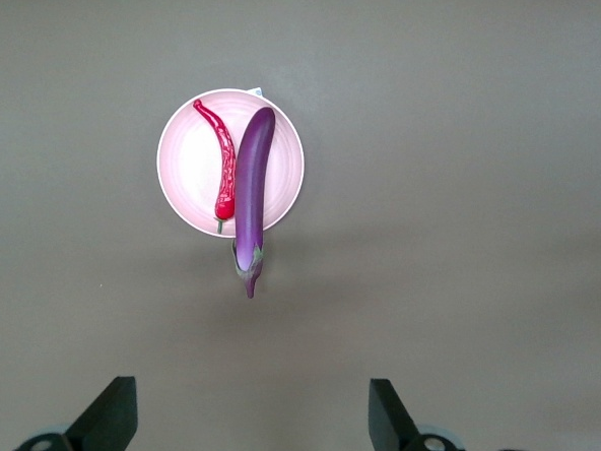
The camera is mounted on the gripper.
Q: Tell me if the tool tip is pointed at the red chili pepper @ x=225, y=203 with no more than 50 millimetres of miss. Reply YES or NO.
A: NO
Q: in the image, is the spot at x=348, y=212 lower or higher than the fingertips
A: Higher
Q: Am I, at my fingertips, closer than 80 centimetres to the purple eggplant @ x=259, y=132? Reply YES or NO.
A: YES
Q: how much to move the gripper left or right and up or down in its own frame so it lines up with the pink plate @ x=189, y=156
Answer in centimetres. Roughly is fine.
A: Left: 11 centimetres, then up: 14 centimetres
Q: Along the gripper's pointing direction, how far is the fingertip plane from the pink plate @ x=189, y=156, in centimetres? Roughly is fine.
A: About 39 centimetres
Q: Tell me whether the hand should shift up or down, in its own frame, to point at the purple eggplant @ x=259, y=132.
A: Up
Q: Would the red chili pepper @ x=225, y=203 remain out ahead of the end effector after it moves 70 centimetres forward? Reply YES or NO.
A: NO
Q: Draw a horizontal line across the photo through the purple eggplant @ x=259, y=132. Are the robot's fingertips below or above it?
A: Below
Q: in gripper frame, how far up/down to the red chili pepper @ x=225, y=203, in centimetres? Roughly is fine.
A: Up: 8 centimetres
